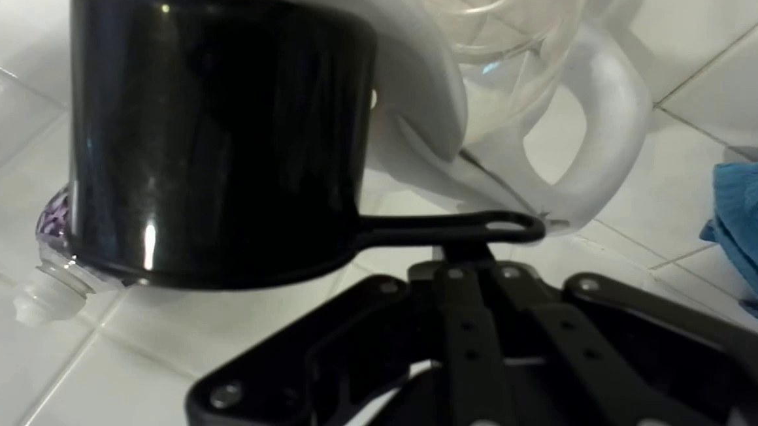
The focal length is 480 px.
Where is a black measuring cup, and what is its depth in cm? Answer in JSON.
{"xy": [212, 138], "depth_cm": 10.2}
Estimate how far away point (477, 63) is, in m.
0.237
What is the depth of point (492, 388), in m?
0.078
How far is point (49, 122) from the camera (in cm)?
31.7
